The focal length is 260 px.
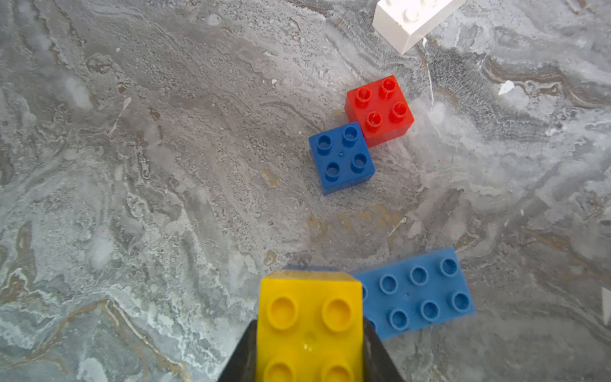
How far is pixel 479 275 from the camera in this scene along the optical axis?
15.2 cm

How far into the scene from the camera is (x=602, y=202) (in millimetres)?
155

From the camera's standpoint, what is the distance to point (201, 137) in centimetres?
18.2

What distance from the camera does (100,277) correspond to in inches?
6.63

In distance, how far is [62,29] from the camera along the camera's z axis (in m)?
0.209

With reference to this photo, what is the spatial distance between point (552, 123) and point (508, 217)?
0.068 metres

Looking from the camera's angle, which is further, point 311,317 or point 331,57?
point 331,57

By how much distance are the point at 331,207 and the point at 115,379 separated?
157 mm

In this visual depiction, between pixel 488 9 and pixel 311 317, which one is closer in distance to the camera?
pixel 311 317

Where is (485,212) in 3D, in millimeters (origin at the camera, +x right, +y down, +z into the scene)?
(111, 12, 159)

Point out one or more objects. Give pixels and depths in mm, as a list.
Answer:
- grey marble counter (113, 157): 184 mm
- blue square brick (342, 157): 156 mm
- yellow lego brick (309, 319): 78 mm
- blue oblong brick (417, 295): 139 mm
- red square brick (380, 110): 159 mm

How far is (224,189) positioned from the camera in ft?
0.570

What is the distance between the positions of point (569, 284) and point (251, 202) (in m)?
0.192

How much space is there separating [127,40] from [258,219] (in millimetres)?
168

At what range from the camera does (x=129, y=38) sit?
203 mm

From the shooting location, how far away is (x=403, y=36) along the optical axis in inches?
6.81

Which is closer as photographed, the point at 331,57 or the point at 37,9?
the point at 331,57

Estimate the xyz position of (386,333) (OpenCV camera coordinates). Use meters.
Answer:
(0.043, 0.070, 0.139)
